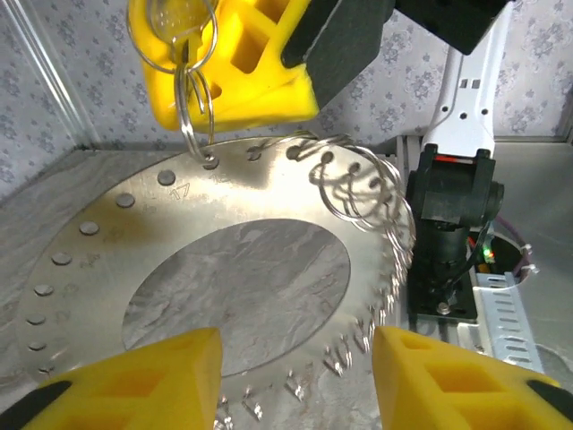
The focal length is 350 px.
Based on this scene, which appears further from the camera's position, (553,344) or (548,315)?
(548,315)

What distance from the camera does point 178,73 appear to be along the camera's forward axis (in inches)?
3.24

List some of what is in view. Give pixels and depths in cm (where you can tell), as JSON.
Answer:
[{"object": "key", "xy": [179, 22], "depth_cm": 7.7}, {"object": "keyring", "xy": [209, 162]}]

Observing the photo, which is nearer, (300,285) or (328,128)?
(300,285)

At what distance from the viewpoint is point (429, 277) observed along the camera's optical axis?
39.9 centimetres

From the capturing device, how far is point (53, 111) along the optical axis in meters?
0.780

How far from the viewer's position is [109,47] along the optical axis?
0.702m

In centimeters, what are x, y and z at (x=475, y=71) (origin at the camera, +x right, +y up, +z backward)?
(17.0, 13.3, -32.0)

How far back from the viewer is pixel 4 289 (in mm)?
476

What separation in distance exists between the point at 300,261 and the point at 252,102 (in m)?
0.381

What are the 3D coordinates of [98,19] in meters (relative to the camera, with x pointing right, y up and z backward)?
(-0.372, 0.379, -0.670)

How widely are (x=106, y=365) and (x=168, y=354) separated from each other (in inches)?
0.47

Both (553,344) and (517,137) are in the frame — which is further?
(517,137)

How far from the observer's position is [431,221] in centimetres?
37.0

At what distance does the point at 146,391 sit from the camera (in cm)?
6.9

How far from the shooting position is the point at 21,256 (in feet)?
1.727
